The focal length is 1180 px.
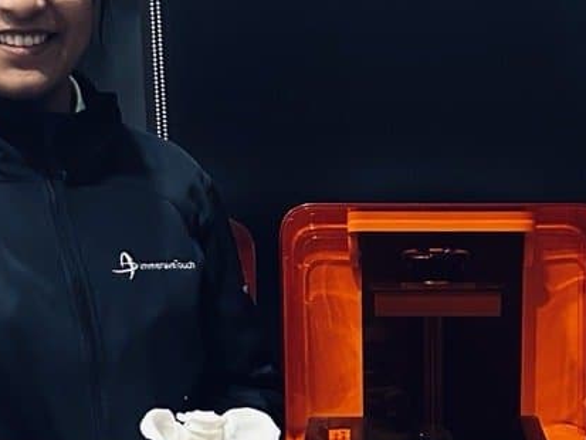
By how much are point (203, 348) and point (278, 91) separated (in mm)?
609

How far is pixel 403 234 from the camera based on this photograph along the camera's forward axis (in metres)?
1.45

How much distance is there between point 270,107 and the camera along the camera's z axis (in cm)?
174

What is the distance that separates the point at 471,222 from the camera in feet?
4.70

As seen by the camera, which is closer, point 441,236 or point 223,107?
point 441,236

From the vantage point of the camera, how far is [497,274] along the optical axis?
1462mm

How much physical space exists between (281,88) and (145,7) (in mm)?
224

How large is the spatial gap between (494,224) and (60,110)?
534 mm

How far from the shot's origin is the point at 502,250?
1458 millimetres

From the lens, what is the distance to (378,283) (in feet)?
4.81

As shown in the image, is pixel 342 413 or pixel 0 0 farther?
pixel 342 413

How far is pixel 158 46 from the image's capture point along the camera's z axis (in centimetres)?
175

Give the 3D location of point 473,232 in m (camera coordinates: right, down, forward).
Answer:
(0.22, 0.01, 1.44)

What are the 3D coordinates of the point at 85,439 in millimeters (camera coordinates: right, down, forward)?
(-184, 197, 1093)

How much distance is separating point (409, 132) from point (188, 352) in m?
0.67

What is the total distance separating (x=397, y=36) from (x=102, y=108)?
63 centimetres

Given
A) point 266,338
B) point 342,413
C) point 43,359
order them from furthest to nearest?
point 342,413, point 266,338, point 43,359

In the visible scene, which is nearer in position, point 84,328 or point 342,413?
point 84,328

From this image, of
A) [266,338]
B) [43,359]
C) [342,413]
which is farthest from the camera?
[342,413]

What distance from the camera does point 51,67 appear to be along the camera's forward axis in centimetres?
113

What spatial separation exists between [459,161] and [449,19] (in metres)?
0.20

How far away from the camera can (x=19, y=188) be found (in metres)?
1.12

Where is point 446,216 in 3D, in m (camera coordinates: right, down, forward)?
(0.19, 0.00, 1.44)
